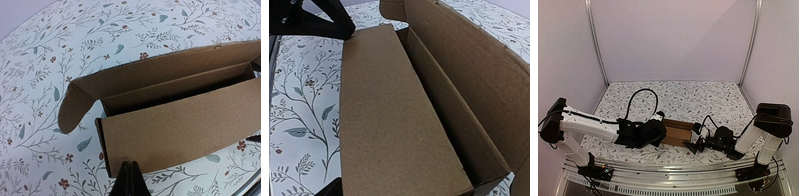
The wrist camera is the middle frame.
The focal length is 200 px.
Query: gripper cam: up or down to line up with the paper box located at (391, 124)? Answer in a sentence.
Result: To point straight at the paper box located at (391, 124), the robot's hand shifts in its camera picture up.
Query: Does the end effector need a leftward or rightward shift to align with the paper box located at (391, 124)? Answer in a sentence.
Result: For alignment with the paper box located at (391, 124), the direction of travel is left.
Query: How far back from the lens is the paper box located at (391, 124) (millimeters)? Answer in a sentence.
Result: The paper box located at (391, 124) sits 91 mm from the camera.
